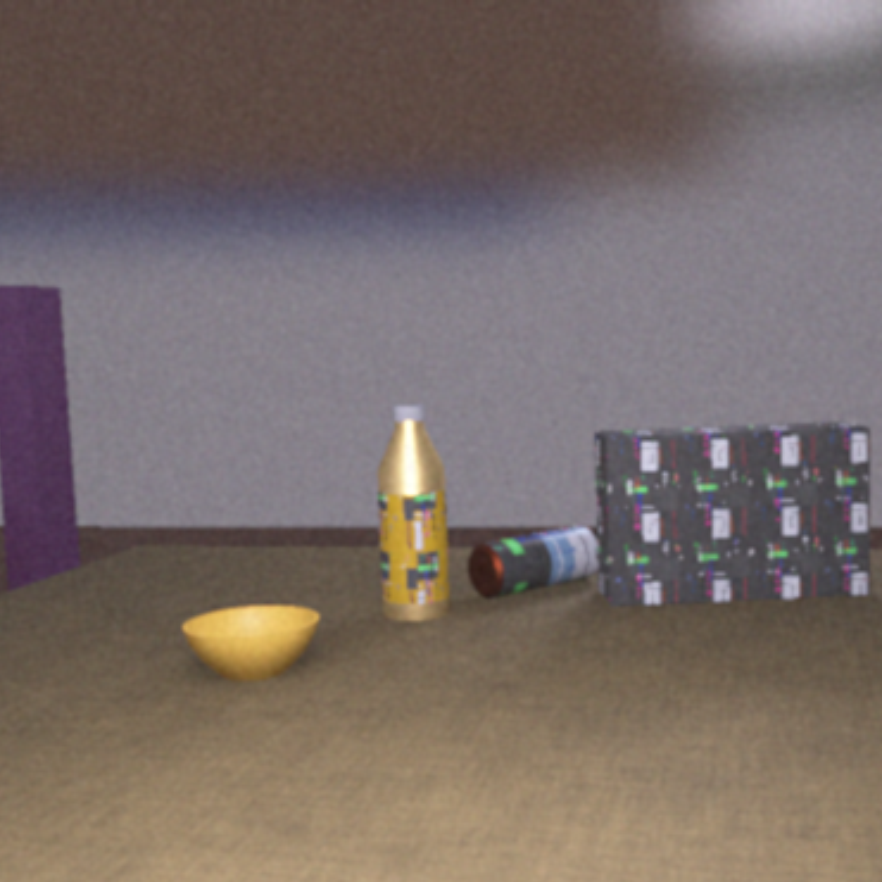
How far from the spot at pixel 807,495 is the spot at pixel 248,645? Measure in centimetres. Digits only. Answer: 51.9
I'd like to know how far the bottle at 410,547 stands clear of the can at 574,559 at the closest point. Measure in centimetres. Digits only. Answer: 4.2
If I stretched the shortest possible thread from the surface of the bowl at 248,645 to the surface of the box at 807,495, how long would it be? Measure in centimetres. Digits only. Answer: 28.5
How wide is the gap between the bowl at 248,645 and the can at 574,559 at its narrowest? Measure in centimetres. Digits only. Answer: 22.3
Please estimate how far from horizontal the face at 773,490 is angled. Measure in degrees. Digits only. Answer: 90
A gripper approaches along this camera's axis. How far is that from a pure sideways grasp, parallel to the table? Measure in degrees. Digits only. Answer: 5
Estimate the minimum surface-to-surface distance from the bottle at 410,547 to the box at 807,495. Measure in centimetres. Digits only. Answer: 14.5
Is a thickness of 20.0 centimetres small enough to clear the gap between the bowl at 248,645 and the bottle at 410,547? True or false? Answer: false
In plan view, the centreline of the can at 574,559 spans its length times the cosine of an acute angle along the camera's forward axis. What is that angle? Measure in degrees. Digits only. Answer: 54
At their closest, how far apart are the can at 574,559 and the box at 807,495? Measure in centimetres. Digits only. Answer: 2.4
